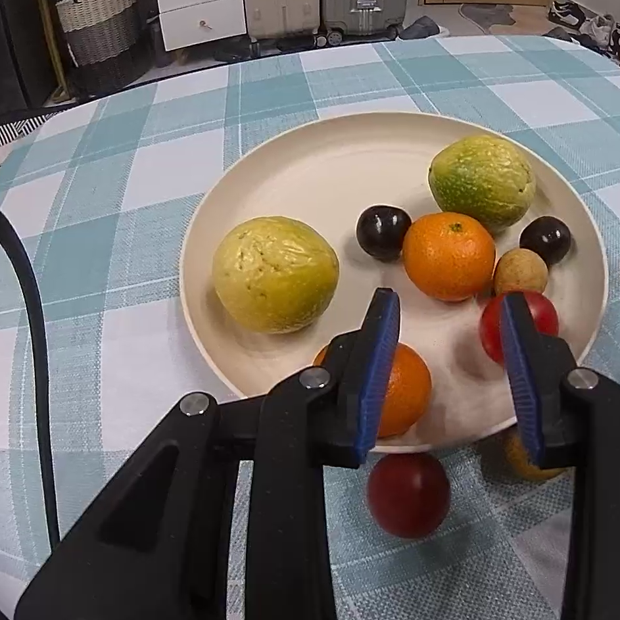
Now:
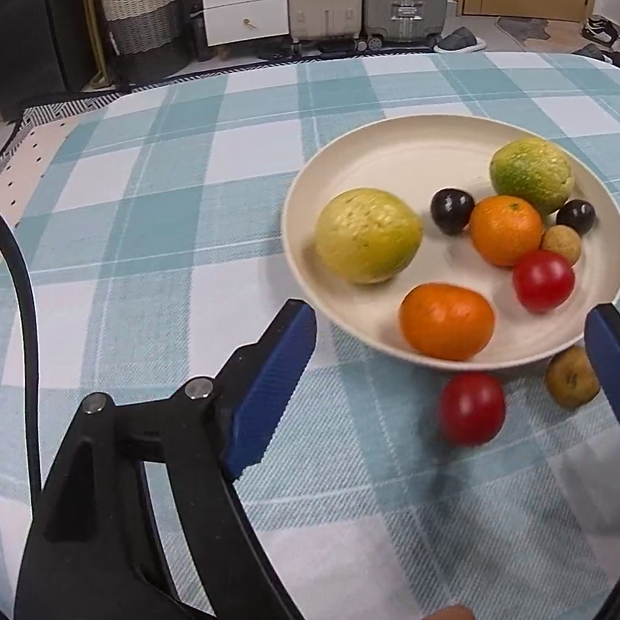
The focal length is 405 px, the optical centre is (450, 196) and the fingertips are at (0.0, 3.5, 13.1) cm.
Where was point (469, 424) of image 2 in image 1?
[401, 517]
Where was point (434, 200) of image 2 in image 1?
[361, 220]
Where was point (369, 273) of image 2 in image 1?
[276, 325]
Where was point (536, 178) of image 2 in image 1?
[485, 187]
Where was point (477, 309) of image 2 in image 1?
[406, 366]
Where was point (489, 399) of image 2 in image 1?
[425, 492]
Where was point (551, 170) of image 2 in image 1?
[504, 176]
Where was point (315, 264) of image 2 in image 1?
[220, 311]
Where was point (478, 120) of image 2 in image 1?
[422, 116]
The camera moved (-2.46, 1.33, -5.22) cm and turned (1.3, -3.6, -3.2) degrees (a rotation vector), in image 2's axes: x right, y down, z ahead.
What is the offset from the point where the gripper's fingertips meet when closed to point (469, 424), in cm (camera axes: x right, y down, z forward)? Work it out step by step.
In image 1: (401, 517)
Lens distortion: too large to triangulate
Estimated depth ~ 15.7 cm
Right of the camera ~ 0.8 cm
Down from the camera ~ 10.0 cm
Offset = (right, down, depth) - fingertips = (0.8, 10.0, 15.7) - (0.0, 3.5, 13.1) = (0.8, 6.5, 2.6) cm
Would closing now pinch that exact spot? no
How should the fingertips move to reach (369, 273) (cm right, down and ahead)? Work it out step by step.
In image 1: (276, 325)
Lens distortion: too large to triangulate
Estimated depth ~ 21.1 cm
Right of the camera = (x - centre x) * depth / focal length = (369 - 450) * 21.1 / 405 = -4.2 cm
Down from the camera = (y - centre y) * depth / focal length = (273 - 196) * 21.1 / 405 = 4.0 cm
Offset = (right, down, depth) - fingertips = (-4.2, 4.0, 21.1) - (0.0, 3.5, 13.1) = (-4.2, 0.5, 8.0) cm
Would closing now pinch that exact spot? no
